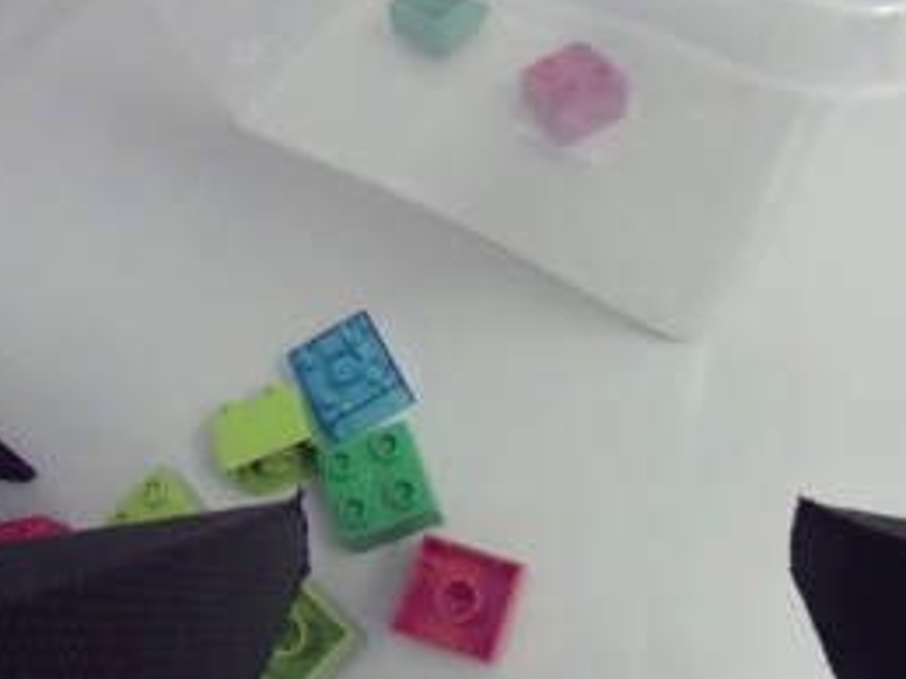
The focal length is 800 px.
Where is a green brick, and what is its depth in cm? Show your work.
Location: (376, 491)
Opposite edges: (359, 437), (393, 537)
Apparent size = sqrt((393 - 359)^2 + (537 - 437)^2) = 106 px
Real size ≈ 3.3 cm
Depth = focal length * real size / apparent size = 800 * 3.3 / 106 = 24.9 cm
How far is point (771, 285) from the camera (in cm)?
28.6
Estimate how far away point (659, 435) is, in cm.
26.2
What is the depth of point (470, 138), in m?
0.225
